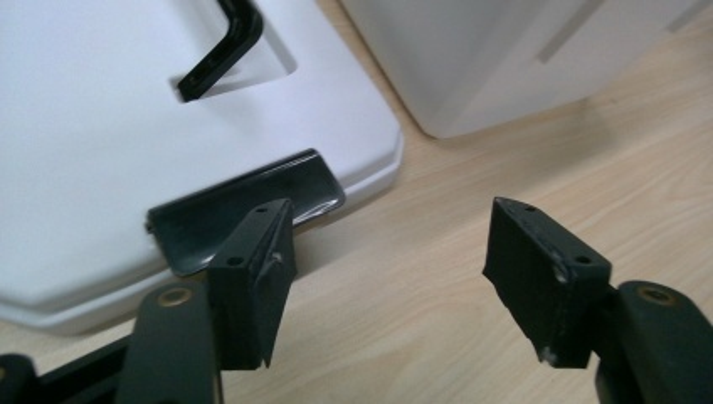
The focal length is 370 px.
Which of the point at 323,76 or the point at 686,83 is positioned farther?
the point at 686,83

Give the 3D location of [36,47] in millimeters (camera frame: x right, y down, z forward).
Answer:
(-136, -65, 154)

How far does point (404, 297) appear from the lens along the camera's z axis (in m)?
0.17

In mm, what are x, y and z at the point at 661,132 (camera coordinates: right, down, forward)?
(230, -53, 273)

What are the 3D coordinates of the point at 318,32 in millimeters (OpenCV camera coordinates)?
(-21, -91, 196)

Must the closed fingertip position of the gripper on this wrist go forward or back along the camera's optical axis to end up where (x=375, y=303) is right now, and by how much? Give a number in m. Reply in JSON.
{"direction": "forward", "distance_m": 0.054}

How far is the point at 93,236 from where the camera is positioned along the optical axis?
12.6cm

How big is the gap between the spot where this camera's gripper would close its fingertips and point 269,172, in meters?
0.06

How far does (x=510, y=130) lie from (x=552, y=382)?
14.7cm

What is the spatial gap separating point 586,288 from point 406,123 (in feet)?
0.54

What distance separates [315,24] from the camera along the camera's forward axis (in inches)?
7.82

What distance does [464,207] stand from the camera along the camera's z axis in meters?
0.20

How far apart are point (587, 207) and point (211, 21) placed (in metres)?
0.24

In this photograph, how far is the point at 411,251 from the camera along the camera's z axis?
18.3 centimetres

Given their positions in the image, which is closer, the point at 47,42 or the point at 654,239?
the point at 47,42

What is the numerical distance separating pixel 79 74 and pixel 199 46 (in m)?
0.05

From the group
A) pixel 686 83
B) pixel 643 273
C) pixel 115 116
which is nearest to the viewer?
pixel 115 116

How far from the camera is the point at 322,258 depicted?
0.561 feet

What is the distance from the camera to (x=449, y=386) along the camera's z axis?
0.522 feet

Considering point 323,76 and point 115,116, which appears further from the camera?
point 323,76

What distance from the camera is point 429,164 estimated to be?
20.9cm

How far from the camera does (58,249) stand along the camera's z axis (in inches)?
4.77

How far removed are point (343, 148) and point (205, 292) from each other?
0.11 meters

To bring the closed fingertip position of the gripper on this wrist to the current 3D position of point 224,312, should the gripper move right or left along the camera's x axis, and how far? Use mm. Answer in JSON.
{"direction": "left", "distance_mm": 35}

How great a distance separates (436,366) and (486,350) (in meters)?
0.03

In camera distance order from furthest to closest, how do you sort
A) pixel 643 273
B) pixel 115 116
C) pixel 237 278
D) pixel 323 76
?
pixel 643 273
pixel 323 76
pixel 115 116
pixel 237 278

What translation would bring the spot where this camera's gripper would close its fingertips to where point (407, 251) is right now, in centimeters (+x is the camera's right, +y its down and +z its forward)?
(1.6, 1.7, 6.9)
